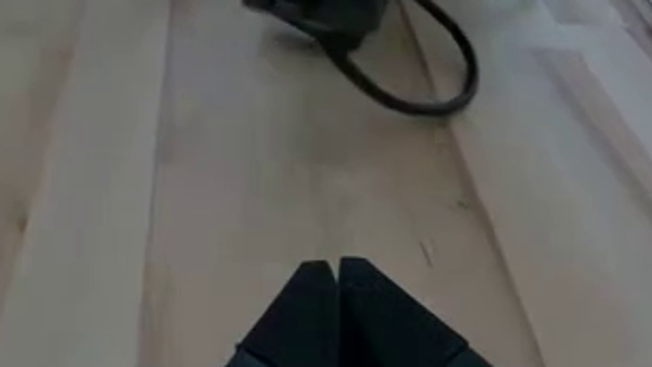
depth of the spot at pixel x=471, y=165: 32 cm
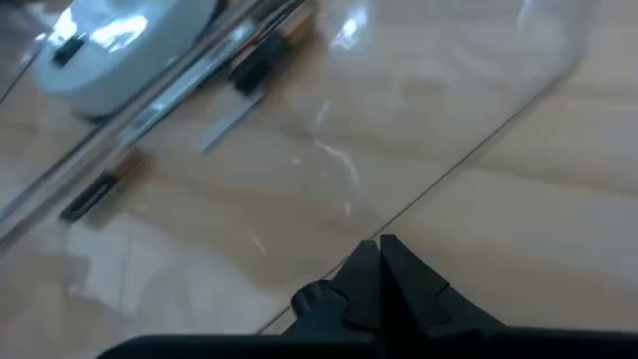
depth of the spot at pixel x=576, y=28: 11 cm
